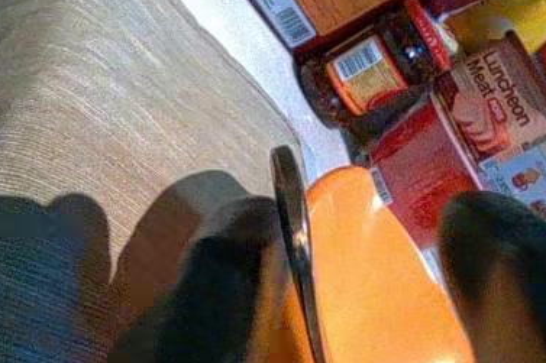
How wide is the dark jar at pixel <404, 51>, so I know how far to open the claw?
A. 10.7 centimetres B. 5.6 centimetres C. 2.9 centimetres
B
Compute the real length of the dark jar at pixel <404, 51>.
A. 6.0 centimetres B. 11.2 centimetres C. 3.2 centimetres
B
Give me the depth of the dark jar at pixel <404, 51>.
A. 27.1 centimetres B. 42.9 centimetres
B
